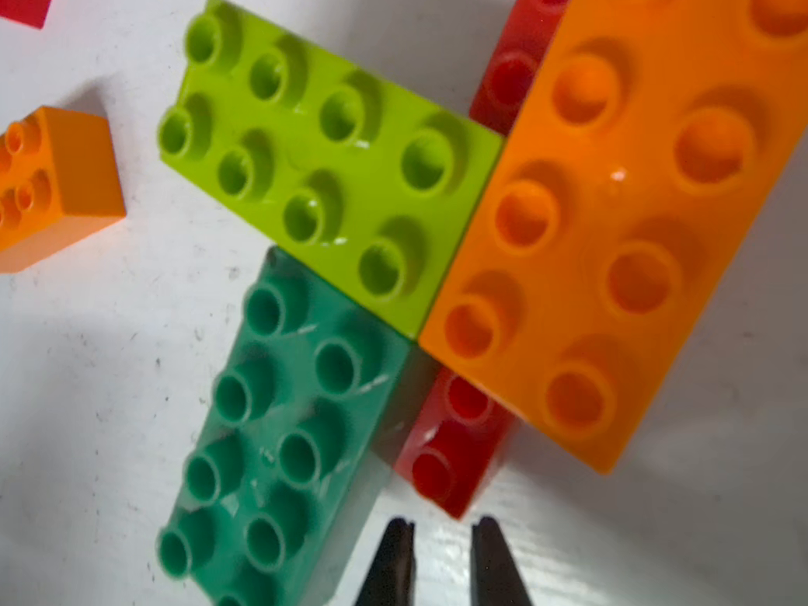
Query: Which of the green brick at pixel (280,456) or the lime brick at pixel (337,166) survives longer if the picture is cropped upward from its bottom?
Result: the lime brick
Query: If the camera pans right, does the green brick at pixel (280,456) leave the frame earlier or later than whatever is at the centre right now?
Result: earlier
Query: If you cut the picture in two and binned the half with the green brick at pixel (280,456), which half, right or left, did you bin?
Result: left
